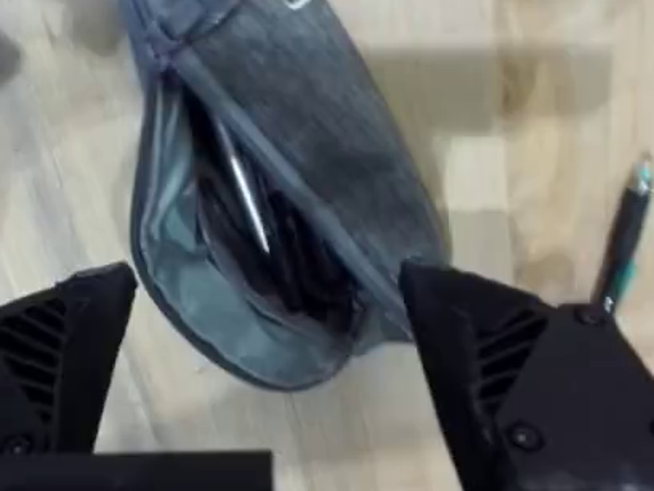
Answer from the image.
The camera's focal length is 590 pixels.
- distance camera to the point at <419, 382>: 346 millimeters
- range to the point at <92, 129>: 295 millimeters
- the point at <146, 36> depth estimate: 191 millimeters
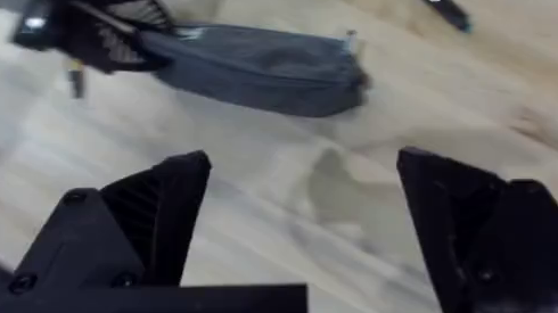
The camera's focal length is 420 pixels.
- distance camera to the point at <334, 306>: 451 millimeters
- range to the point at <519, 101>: 400 millimeters
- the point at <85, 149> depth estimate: 502 millimeters
